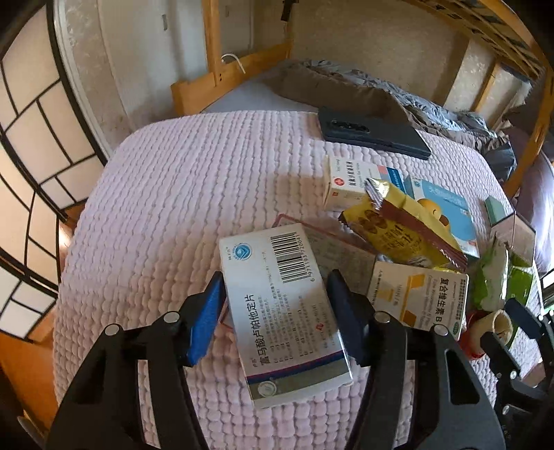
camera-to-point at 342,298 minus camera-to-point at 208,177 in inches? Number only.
-3.9

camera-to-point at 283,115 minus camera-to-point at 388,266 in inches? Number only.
5.8

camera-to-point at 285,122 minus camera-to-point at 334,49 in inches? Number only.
-49.9

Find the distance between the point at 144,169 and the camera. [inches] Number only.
7.6

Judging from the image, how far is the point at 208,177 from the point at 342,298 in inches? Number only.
6.1

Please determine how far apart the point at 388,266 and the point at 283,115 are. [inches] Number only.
8.9

